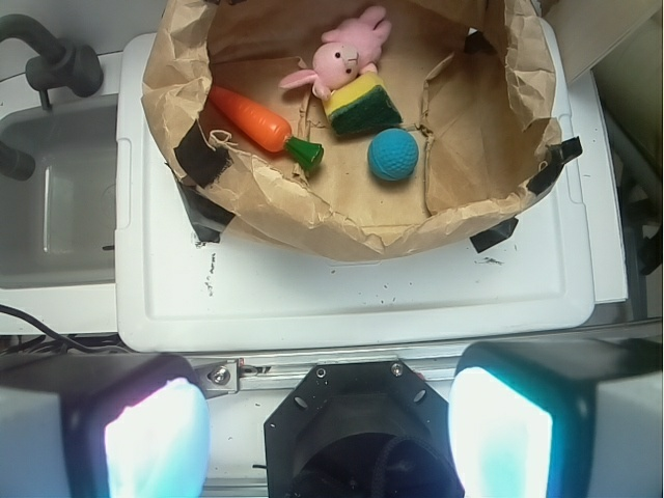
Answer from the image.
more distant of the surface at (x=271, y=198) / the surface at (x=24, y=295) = the surface at (x=24, y=295)
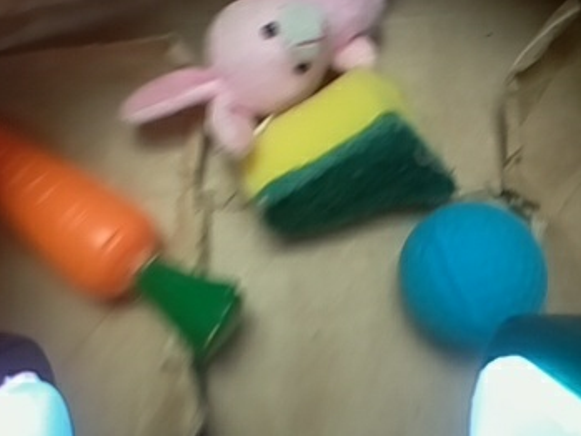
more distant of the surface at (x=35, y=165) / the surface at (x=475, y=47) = the surface at (x=475, y=47)
